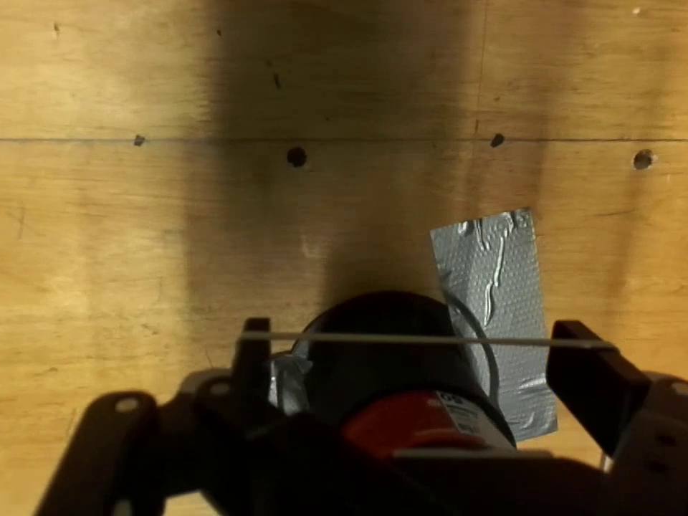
Q1. How far does the camera sit from pixel x=81, y=26?
A) 8.3 inches
B) 5.5 inches
A1. A

Q2. If I drew a straight line from pixel x=512, y=135 to pixel x=335, y=369, how long would it be?
A) 5.2 inches
B) 10.5 inches
C) 21.3 inches
A2. A

Q3. Roughly how far is pixel x=180, y=169 from pixel x=211, y=400 in the actual scene?
A) 5.9 inches
B) 3.5 inches
A3. A

Q4. Need depth of pixel x=124, y=339 from the camera.
A) 28.9 inches
B) 10.0 inches
C) 17.0 inches
A4. B

